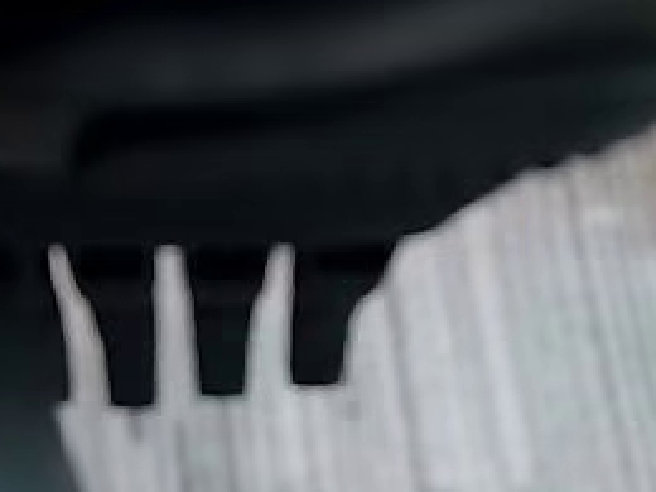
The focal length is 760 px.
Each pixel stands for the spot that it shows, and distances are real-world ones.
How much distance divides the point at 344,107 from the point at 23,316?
0.047 meters

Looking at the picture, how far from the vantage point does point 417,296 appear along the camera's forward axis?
0.663 meters

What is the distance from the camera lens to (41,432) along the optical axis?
0.270 feet

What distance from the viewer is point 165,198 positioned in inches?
2.57

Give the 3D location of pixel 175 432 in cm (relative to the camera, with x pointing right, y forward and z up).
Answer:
(-11.8, 56.7, -14.3)

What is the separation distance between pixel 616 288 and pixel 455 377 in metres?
0.169

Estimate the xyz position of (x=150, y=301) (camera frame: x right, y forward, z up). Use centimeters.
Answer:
(-2.3, 9.5, -0.7)

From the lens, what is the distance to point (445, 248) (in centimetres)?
68.6

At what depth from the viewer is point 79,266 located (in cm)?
8.8

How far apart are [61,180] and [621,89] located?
0.042m

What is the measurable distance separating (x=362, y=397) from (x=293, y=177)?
56.6cm

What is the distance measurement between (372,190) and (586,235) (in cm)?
69.0

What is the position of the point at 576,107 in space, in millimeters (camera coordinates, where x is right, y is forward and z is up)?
(17, 60, 9)

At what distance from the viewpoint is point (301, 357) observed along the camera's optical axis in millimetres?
124

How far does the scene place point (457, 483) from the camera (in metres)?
0.602

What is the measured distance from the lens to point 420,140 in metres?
0.060

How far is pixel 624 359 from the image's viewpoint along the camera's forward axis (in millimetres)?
676

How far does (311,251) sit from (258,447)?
50.7 centimetres
